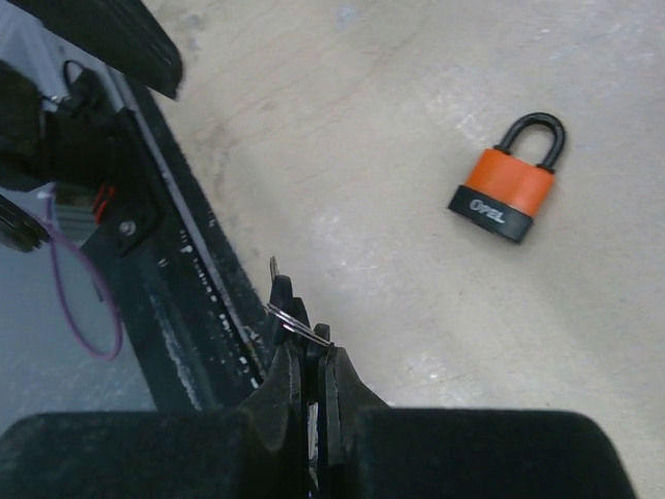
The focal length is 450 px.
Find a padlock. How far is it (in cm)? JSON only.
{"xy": [499, 198], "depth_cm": 25.0}
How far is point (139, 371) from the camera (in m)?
0.418
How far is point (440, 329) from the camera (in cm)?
28.8
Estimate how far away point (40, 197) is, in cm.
50.4
